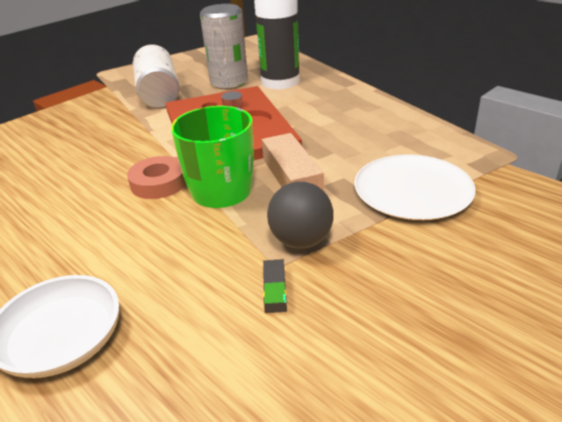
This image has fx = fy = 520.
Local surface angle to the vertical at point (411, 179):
90 degrees
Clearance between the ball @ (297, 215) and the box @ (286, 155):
3.6 centimeters
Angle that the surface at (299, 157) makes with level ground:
0 degrees
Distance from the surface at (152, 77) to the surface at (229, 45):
13.4 centimeters
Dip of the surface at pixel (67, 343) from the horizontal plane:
0 degrees
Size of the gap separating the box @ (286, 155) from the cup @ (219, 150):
2.7 centimeters
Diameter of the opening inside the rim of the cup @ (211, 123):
8.3 centimeters
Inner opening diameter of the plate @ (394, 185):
12.9 centimeters
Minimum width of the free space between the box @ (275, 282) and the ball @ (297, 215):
1.6 centimeters
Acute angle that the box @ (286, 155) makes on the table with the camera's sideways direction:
71 degrees
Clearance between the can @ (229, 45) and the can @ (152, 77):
5.4 centimeters
